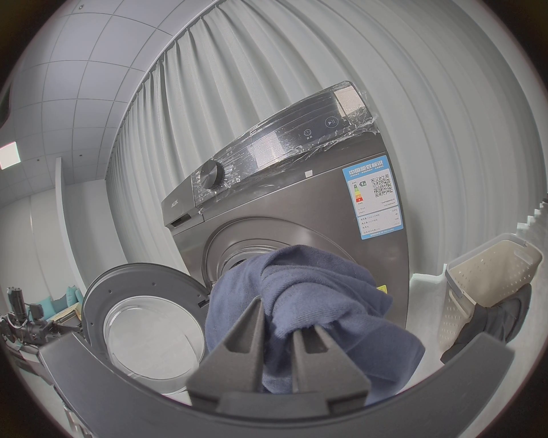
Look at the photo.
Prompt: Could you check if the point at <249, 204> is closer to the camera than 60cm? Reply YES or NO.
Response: YES

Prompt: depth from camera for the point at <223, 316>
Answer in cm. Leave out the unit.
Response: 9.5

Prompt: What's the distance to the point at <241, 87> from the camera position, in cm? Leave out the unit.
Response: 75.4

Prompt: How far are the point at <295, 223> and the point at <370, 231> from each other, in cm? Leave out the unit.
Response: 11.8

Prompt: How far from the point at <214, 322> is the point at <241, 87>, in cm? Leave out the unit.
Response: 115.0

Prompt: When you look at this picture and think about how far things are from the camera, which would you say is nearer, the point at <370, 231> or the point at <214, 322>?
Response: point at <214, 322>

